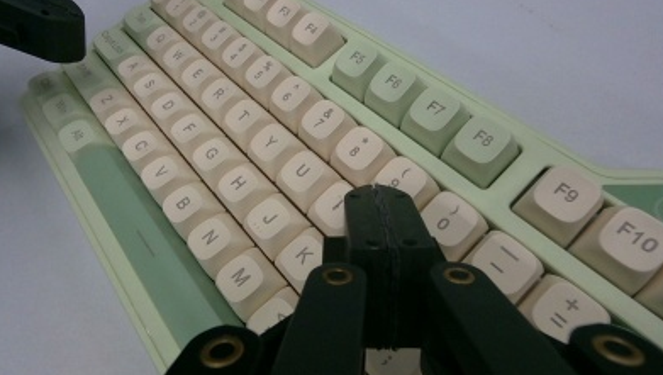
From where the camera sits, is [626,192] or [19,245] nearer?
[626,192]

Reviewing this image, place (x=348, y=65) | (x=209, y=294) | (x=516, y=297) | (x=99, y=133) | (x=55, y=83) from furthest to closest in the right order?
1. (x=55, y=83)
2. (x=99, y=133)
3. (x=348, y=65)
4. (x=209, y=294)
5. (x=516, y=297)

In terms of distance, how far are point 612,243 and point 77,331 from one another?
189 mm

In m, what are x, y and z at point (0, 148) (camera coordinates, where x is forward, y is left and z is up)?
(0.213, 0.187, 0.022)

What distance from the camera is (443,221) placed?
0.351ft

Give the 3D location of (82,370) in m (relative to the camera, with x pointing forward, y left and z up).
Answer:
(0.141, 0.094, -0.069)

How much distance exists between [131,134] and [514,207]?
5.89 inches

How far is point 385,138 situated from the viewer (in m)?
0.130

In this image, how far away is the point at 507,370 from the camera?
4.7cm

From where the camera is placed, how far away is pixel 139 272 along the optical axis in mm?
127

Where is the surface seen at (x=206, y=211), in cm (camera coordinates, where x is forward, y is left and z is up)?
(13.1, 4.4, -0.8)

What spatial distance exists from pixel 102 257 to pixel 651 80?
237 mm

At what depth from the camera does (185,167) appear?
14.6 cm

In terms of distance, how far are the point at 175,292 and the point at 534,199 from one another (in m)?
0.114

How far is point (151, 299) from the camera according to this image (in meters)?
0.123

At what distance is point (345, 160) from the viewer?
0.125 meters

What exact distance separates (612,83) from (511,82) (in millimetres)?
42

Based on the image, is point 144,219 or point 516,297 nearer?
point 516,297

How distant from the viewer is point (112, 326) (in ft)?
0.483

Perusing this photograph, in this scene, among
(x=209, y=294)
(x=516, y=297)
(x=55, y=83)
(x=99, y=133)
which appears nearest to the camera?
(x=516, y=297)

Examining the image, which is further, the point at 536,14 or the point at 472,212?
the point at 536,14

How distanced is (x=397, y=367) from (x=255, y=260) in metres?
0.058

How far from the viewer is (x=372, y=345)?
7.8 centimetres
